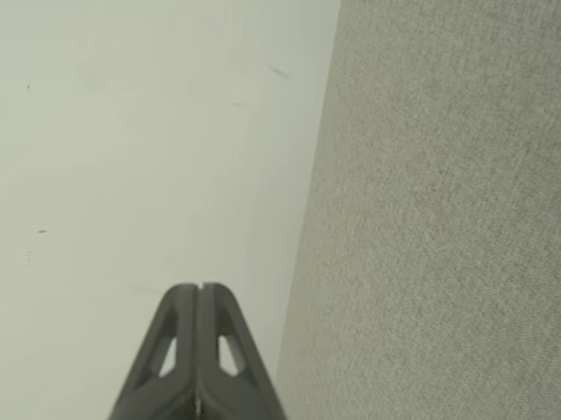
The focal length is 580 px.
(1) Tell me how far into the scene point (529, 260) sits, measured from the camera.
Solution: Maybe 17.7 cm.
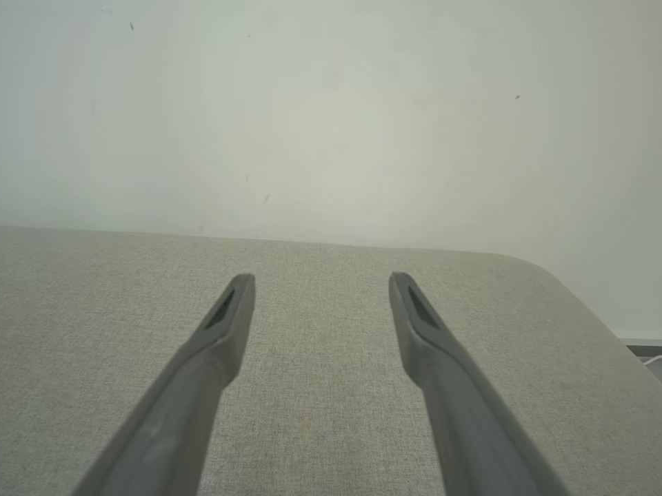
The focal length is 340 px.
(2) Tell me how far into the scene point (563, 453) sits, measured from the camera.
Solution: Maybe 22.8 cm.
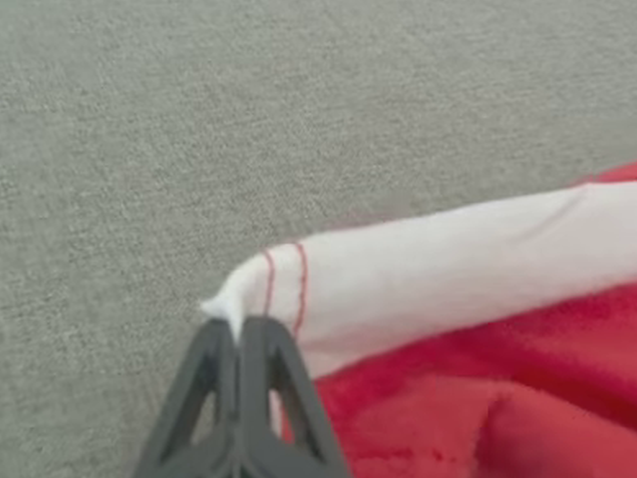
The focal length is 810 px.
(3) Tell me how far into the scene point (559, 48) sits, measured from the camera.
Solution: Maybe 27.6 cm.
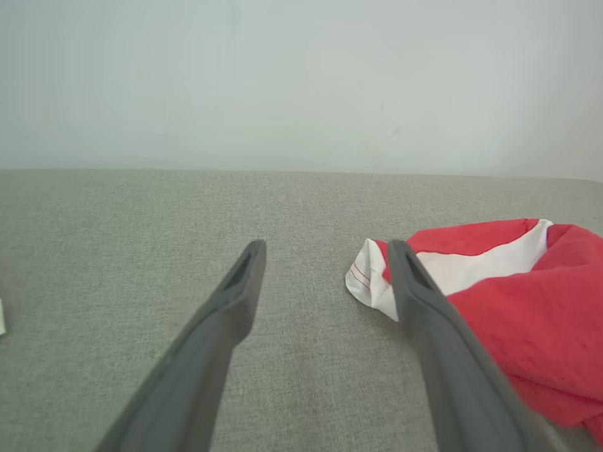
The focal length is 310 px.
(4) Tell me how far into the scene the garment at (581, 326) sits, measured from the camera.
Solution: Maybe 14.2 cm.
